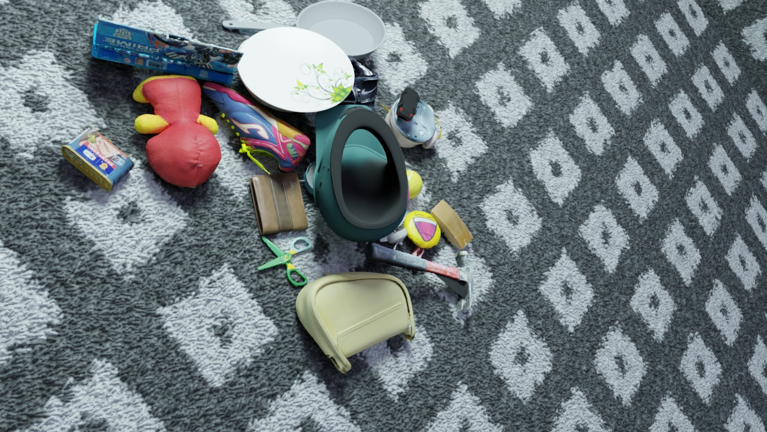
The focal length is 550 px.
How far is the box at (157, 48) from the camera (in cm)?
100.3
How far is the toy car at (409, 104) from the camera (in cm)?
124.4
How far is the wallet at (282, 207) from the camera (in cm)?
108.9
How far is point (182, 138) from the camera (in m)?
0.950
